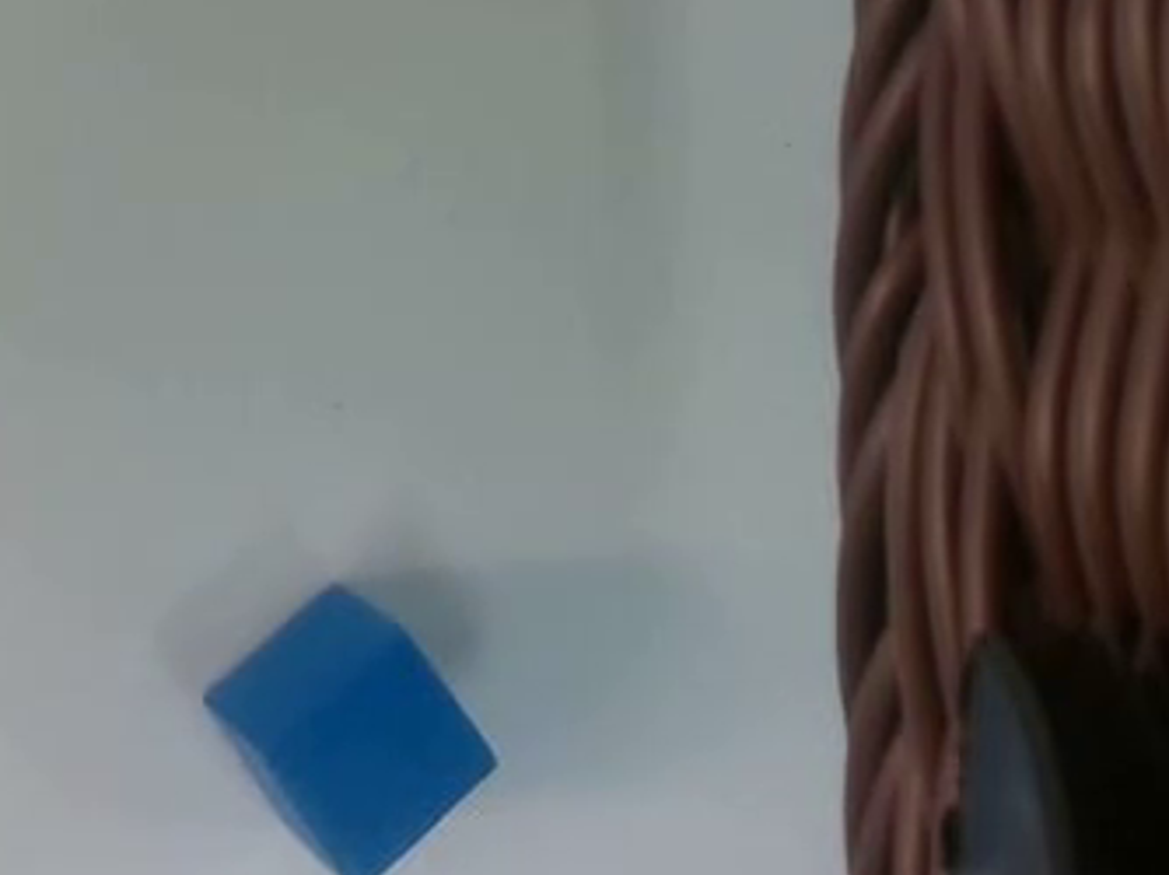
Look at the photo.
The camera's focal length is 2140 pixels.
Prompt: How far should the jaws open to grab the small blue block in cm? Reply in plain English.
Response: Somewhere near 4 cm.

